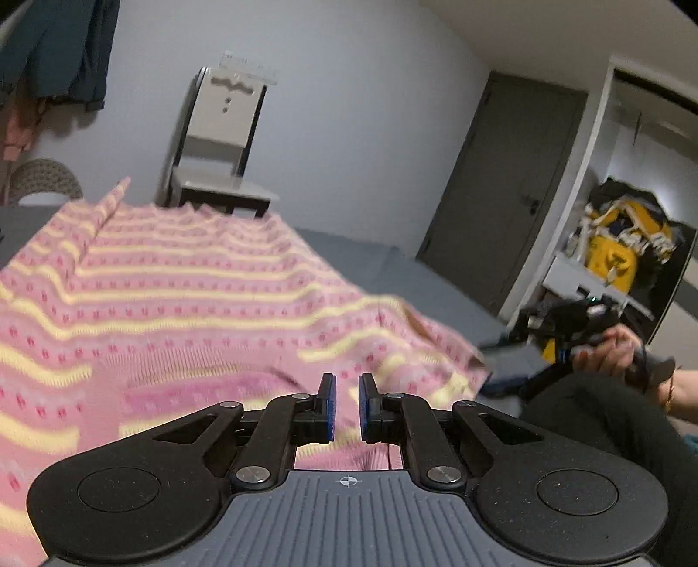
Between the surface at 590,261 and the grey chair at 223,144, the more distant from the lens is the surface at 590,261.
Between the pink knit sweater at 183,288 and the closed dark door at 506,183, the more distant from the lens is the closed dark door.
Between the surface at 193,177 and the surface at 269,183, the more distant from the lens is the surface at 269,183.
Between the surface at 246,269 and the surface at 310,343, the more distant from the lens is the surface at 246,269.
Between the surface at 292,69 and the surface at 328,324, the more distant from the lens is the surface at 292,69.
